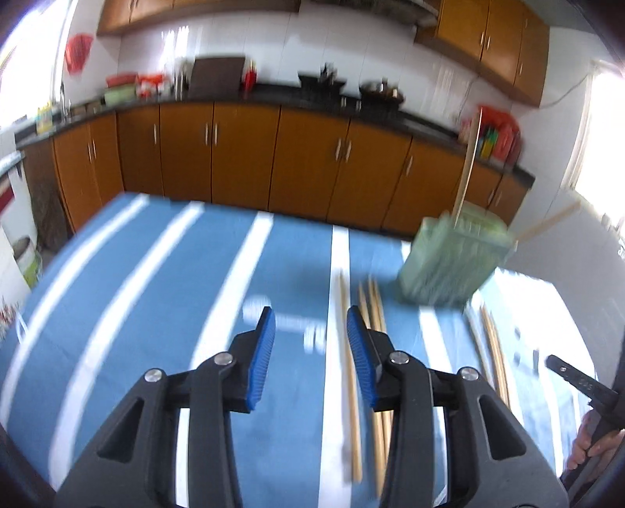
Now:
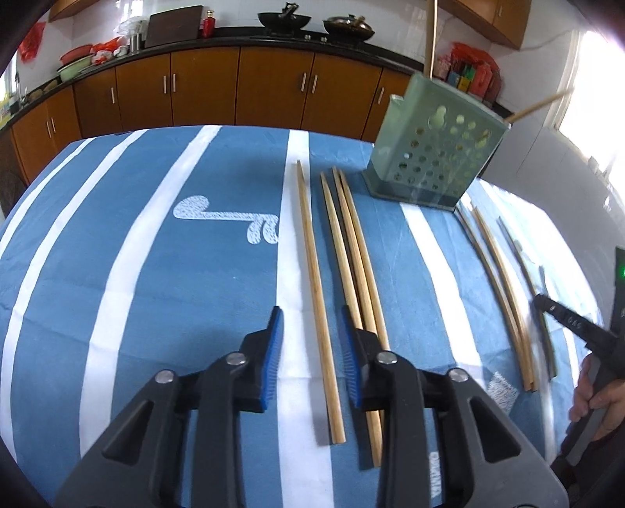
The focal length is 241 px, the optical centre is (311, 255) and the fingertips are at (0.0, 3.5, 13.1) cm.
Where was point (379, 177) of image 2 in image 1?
[406, 290]
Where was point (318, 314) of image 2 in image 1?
[352, 403]
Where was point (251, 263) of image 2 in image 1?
[307, 365]
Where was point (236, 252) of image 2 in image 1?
[296, 356]
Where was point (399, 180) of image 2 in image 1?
[421, 292]
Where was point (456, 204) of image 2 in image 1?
[466, 303]
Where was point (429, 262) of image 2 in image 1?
[435, 361]
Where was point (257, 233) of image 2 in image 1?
[311, 339]
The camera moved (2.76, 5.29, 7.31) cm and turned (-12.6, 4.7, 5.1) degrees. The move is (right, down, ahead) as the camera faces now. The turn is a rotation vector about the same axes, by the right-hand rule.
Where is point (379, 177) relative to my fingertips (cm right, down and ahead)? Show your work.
In image 1: (406, 290)
Lens distortion: too large to triangulate
Depth ≈ 24.2 cm
Right of the camera ≈ 7.3 cm
Down from the camera ≈ -8.4 cm
From the fingertips = (right, down, depth) - fingertips = (7.3, -8.4, 24.2) - (0.0, 3.5, 13.1) = (7.3, -11.9, 11.1) cm
If I closed now, would that point be between the fingertips? no
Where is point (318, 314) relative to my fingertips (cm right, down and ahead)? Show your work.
In image 1: (352, 403)
Lens distortion: too large to triangulate
Depth ≈ 15.1 cm
Right of the camera = (x - centre x) × depth / focal length = (318 - 311) × 15.1 / 241 = 0.4 cm
Down from the camera = (y - centre y) × depth / focal length = (314 - 255) × 15.1 / 241 = 3.7 cm
From the fingertips = (right, down, depth) - fingertips = (0.4, 3.7, 15.1) - (0.0, 3.5, 13.1) = (0.4, 0.2, 2.0) cm
If I closed now, would that point be between the fingertips? no
